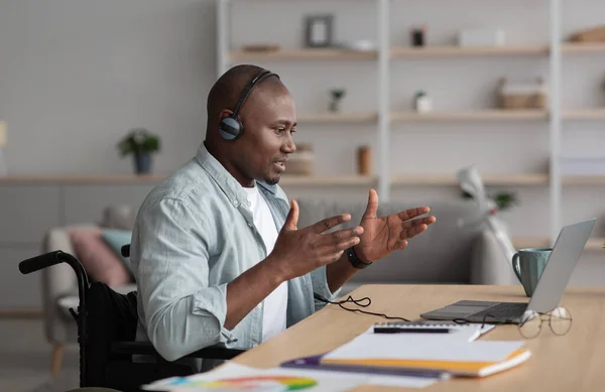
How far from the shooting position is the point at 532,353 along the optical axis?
160 cm

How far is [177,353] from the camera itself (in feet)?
6.26

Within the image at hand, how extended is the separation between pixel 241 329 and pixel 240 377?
0.71m

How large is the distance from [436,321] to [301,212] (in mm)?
2756

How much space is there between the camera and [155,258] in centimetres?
197

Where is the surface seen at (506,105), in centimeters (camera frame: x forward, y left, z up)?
(631, -130, 58)

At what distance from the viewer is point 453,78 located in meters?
6.57

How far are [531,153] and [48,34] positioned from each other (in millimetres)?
3443

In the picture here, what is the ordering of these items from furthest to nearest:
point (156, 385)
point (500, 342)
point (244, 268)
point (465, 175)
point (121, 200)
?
point (121, 200)
point (465, 175)
point (244, 268)
point (500, 342)
point (156, 385)

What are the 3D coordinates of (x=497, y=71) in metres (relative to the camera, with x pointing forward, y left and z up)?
(6.53, -1.28, 0.82)

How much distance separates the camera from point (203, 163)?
224 centimetres

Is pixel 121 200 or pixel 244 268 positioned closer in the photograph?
pixel 244 268

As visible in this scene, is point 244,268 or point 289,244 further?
point 244,268

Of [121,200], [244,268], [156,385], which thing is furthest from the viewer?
[121,200]

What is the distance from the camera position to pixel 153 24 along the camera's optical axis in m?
6.89

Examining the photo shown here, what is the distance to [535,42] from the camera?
6496mm

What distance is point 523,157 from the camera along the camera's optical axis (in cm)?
653

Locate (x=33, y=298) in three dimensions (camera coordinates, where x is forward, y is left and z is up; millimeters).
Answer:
(6426, 1740, -666)

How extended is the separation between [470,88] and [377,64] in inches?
24.9

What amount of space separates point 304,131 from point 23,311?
2.19m

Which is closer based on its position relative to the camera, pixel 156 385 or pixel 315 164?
pixel 156 385

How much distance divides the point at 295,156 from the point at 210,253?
14.1 feet

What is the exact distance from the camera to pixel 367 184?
6.54 metres
